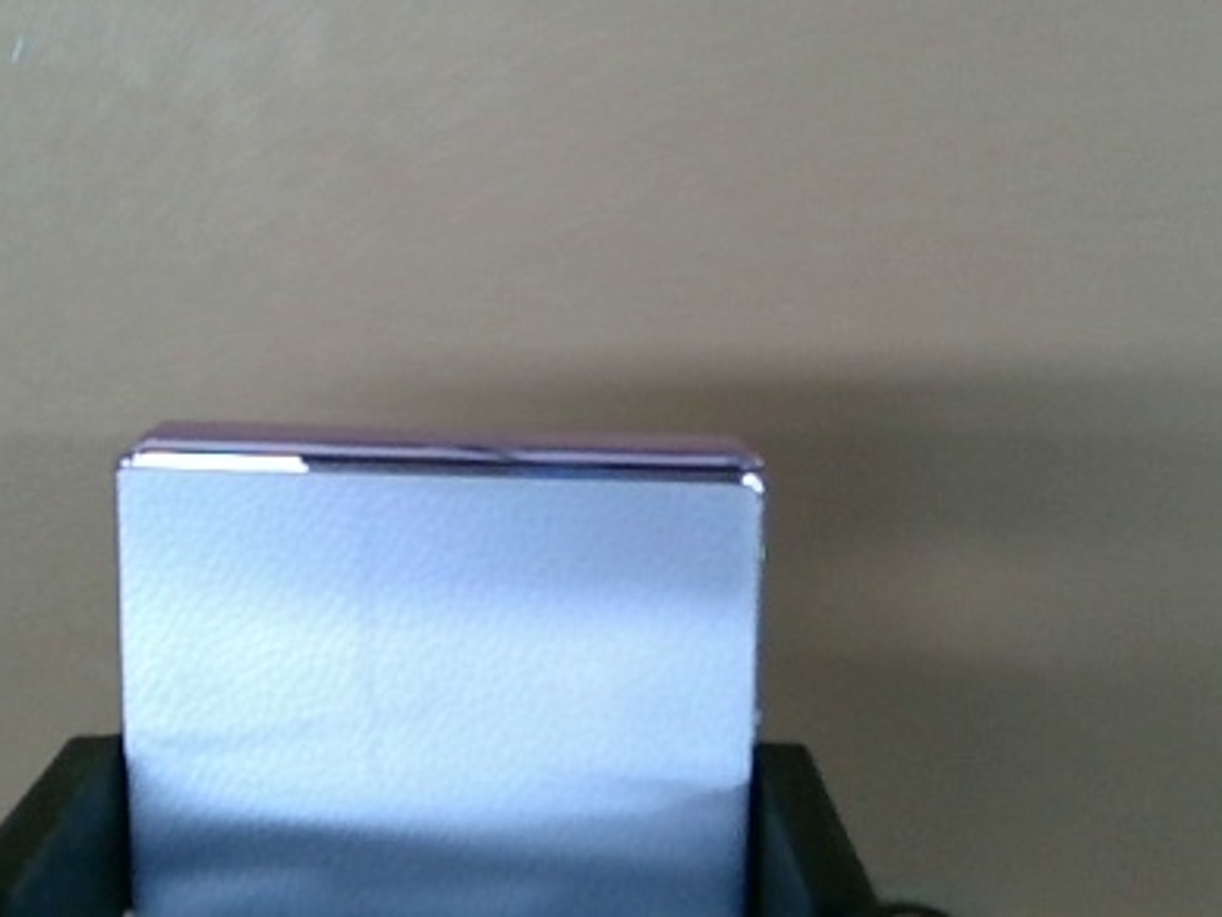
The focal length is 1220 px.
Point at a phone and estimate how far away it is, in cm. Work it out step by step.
Pixel: (442, 672)
Endpoints: (127, 761), (751, 761)
Apparent size = 751 - 127 = 624 px
True size ≈ 7.0 cm
Depth = focal length · true size / apparent size = 1220 · 7.0 / 624 = 13.7 cm
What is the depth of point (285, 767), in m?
0.136
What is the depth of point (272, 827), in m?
0.137
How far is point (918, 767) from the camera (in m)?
0.220
